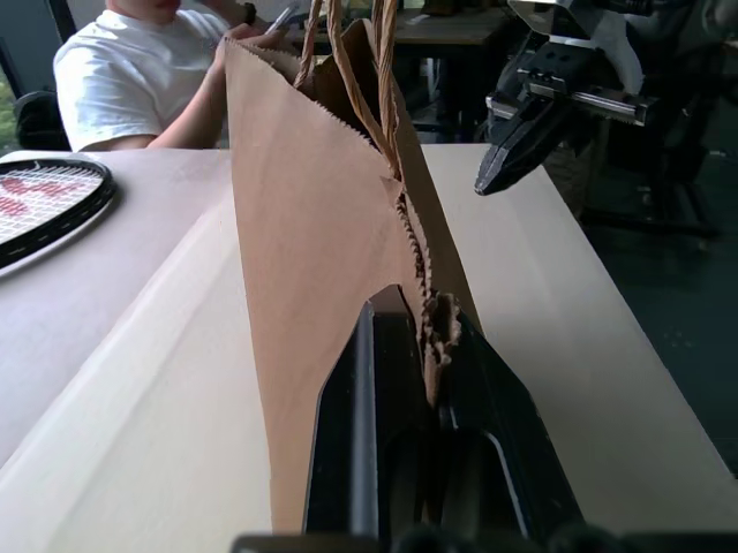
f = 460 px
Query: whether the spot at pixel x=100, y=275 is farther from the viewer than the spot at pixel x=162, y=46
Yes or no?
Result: No
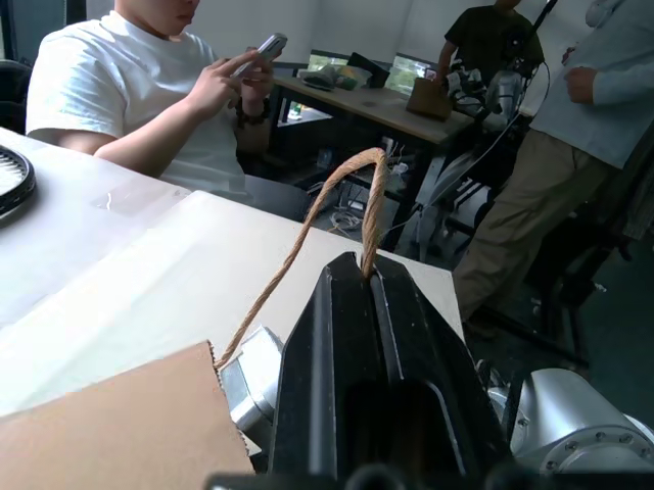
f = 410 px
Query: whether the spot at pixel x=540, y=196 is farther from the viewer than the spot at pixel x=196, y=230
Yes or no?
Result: Yes
